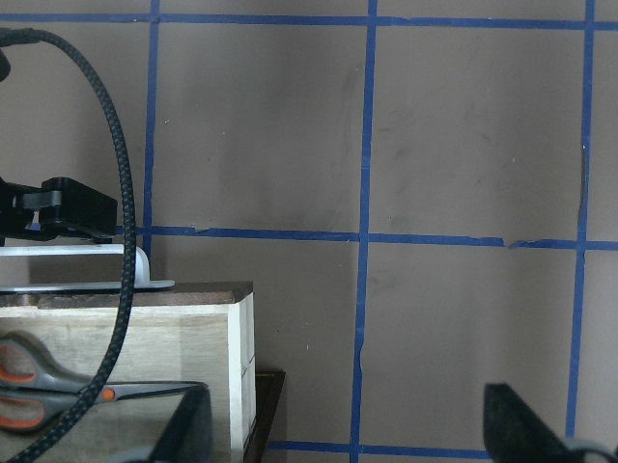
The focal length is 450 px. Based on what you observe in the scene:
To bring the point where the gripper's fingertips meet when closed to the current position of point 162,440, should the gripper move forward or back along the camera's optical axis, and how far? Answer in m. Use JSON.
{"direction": "back", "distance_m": 0.046}

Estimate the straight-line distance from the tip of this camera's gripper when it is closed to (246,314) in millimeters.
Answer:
218

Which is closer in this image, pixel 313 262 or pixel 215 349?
pixel 215 349

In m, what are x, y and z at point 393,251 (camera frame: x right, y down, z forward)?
(0.093, 0.020, 0.499)

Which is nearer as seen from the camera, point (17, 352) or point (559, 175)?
point (17, 352)

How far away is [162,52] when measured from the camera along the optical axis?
19.77 inches

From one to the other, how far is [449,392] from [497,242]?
0.175 metres

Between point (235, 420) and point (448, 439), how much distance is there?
0.287 meters

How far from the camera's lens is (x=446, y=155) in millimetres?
494

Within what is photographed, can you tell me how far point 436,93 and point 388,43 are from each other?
0.076 metres

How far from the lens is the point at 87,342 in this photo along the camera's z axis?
1.258 ft

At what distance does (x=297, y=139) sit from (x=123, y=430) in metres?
0.332

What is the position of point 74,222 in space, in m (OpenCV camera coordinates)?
(-0.163, -0.008, 0.310)

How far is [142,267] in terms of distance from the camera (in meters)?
0.378

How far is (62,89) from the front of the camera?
507mm

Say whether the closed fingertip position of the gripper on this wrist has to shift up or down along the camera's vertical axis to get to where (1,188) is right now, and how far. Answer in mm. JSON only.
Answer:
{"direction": "up", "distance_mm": 86}

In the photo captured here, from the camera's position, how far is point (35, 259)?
1.680 feet

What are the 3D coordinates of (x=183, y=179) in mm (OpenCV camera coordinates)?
(-142, -60, 505)

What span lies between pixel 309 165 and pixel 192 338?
22.6 cm

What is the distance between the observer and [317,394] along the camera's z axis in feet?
1.658

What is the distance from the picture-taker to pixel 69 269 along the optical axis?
1.676 ft

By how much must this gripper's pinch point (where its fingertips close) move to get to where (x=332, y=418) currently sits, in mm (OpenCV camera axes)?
(13, 151, 345)

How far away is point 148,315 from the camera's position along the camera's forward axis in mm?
383

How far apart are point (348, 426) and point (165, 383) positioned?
226mm

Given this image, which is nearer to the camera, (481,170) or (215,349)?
(215,349)
